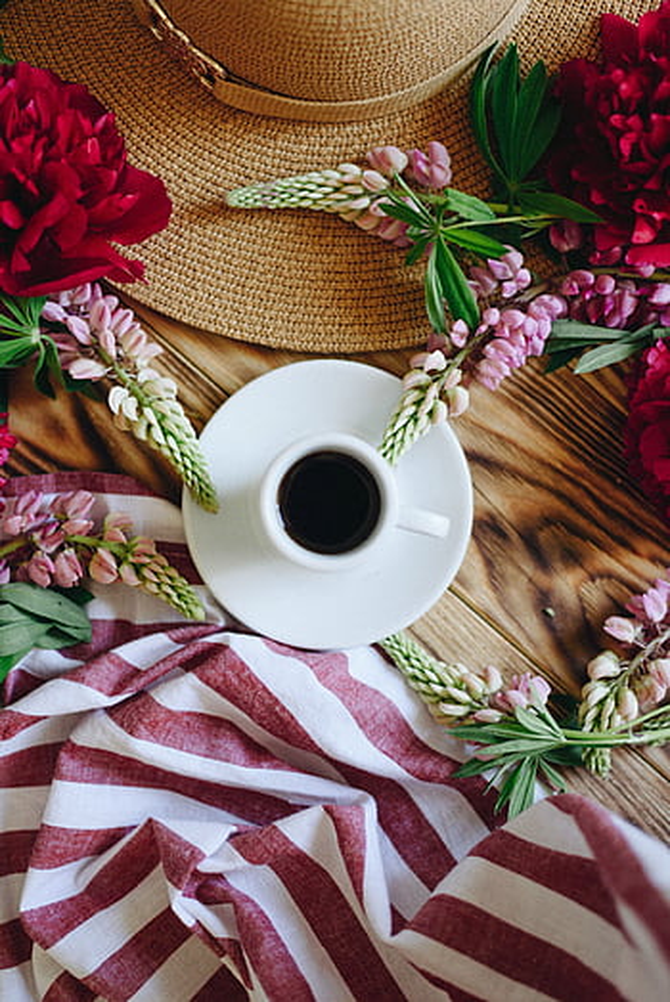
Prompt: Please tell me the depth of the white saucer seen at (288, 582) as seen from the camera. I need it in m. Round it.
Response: I'd estimate 0.66 m.

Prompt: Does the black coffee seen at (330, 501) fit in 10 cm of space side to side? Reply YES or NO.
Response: YES

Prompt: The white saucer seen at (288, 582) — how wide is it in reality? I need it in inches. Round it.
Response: About 5 in across.

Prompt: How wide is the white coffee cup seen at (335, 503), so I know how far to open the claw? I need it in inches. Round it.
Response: 2 in

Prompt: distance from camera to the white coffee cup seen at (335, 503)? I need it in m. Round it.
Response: About 0.65 m.

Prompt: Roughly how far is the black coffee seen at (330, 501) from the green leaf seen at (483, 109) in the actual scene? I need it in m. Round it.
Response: Roughly 0.18 m.

